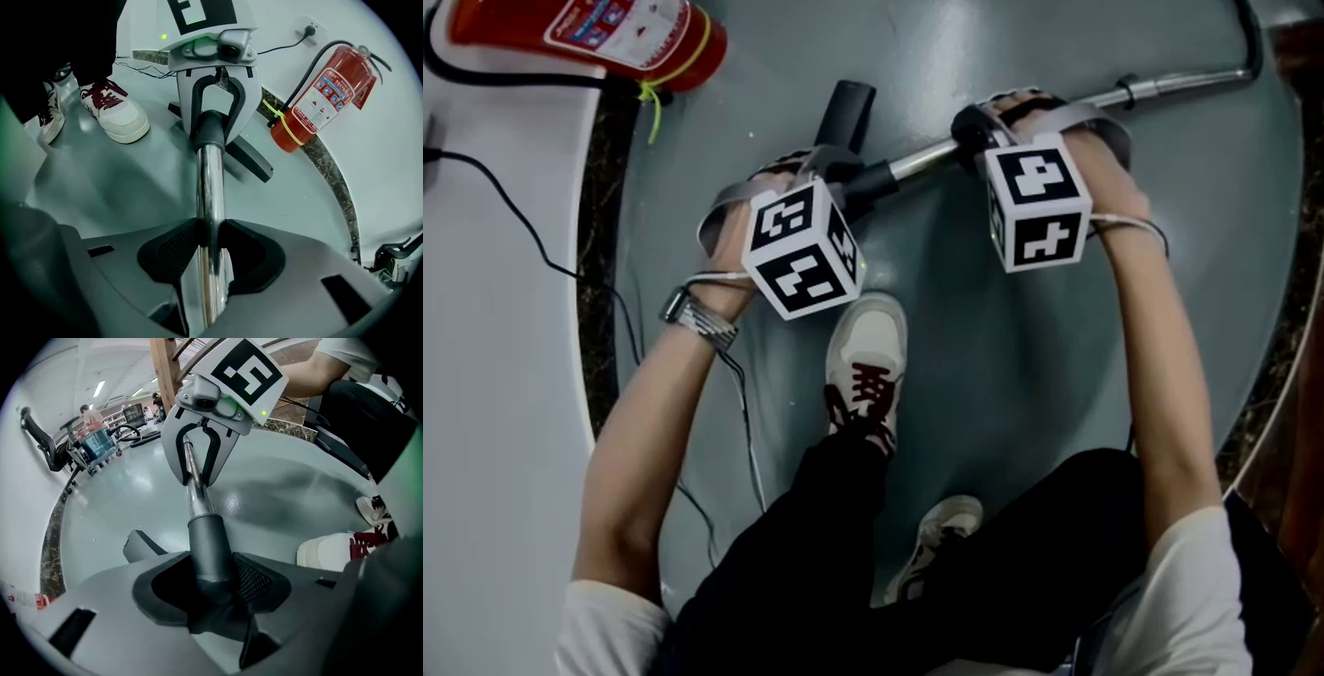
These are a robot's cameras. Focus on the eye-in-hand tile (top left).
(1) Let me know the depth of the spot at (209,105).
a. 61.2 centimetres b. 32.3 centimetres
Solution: b
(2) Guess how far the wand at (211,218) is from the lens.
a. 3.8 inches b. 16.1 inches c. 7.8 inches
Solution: a
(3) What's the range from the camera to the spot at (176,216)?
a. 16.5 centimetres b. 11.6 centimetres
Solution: a
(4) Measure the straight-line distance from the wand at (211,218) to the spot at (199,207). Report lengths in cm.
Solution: 1.8 centimetres
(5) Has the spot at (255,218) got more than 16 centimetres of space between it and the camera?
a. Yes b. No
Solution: a
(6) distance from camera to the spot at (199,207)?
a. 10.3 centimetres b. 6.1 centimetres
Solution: a
